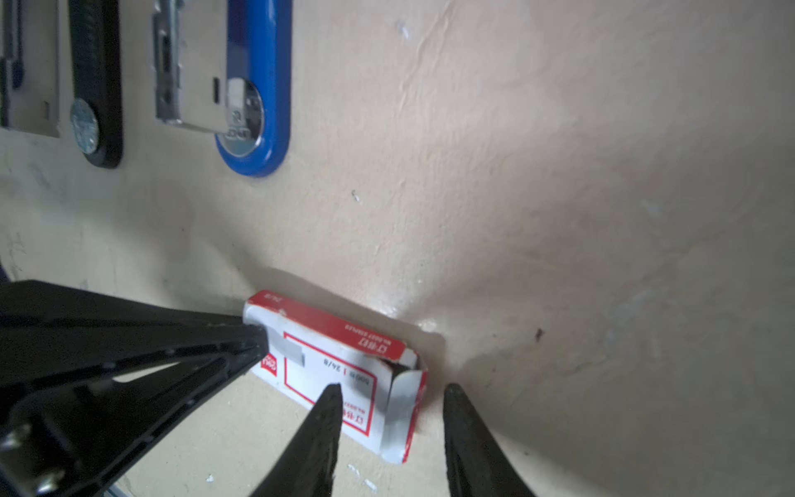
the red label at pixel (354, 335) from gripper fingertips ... 26 millimeters
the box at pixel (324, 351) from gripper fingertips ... 31 millimeters
